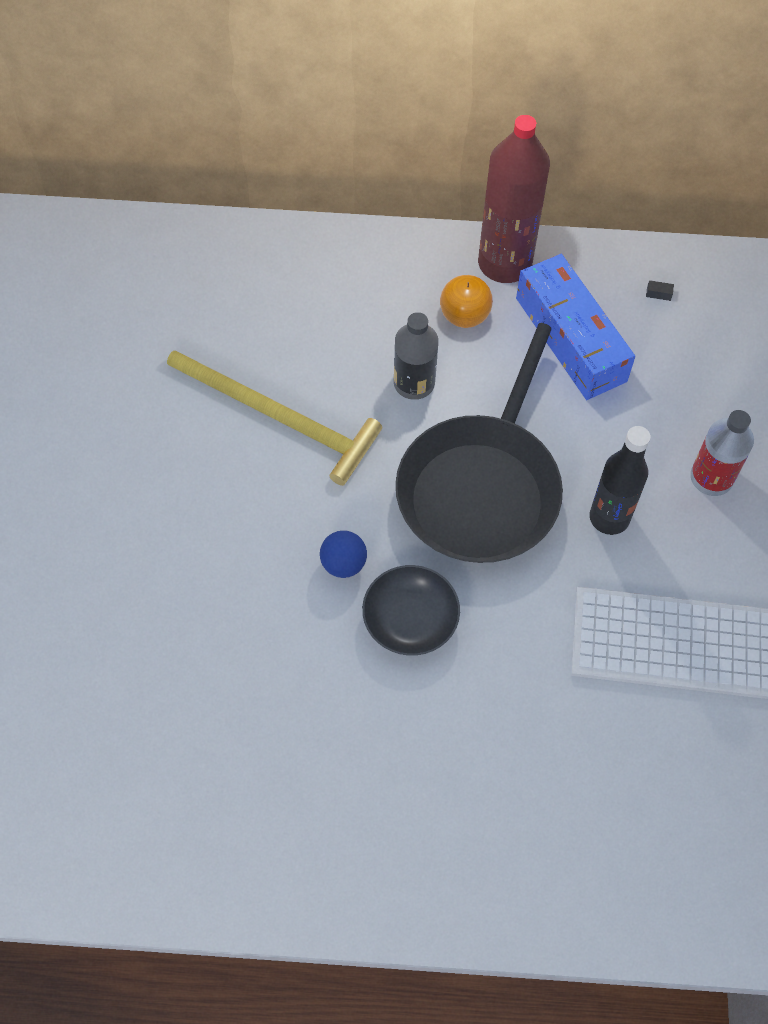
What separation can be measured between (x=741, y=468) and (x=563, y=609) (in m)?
0.329

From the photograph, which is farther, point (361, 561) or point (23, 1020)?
point (23, 1020)

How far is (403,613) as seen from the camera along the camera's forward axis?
185.3 cm

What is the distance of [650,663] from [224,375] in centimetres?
76.0

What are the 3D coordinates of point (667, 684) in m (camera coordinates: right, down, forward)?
(0.385, 0.234, 1.801)

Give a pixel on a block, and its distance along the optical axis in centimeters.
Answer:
[659,290], 209.4 centimeters

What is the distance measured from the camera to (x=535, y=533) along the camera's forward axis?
74.65 inches

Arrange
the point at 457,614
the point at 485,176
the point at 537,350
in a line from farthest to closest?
1. the point at 485,176
2. the point at 537,350
3. the point at 457,614

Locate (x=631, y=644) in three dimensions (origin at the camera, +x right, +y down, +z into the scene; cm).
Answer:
(34.0, 18.2, 182.2)

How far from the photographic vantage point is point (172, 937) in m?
1.655

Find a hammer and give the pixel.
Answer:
[286,416]

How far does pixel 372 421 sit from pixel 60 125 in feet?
2.582

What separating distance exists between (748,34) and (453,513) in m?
0.837

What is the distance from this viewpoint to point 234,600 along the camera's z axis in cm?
186.4

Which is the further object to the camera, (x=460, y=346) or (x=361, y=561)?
(x=460, y=346)

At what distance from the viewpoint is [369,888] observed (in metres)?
1.685

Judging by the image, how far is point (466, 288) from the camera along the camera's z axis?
6.632 ft

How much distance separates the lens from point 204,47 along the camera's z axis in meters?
2.062

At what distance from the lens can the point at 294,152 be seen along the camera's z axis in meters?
2.258
